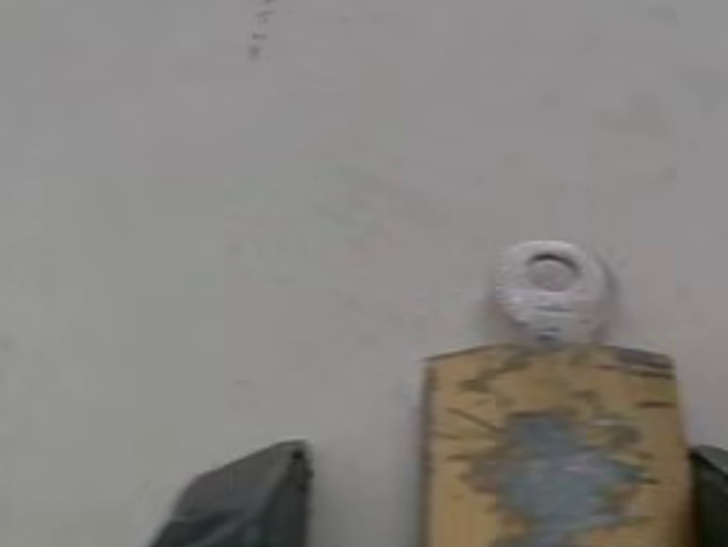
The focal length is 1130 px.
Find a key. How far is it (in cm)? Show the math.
Position in the image: (550, 287)
Edge pixels: (494, 291), (613, 291)
Size in pixels = 613 - 494 = 119 px
True size ≈ 1.3 cm
Distance = focal length × true size / size in pixels = 1130 × 1.3 / 119 = 12.3 cm
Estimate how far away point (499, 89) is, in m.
0.14
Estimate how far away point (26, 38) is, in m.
0.14
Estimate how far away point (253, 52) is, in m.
0.14
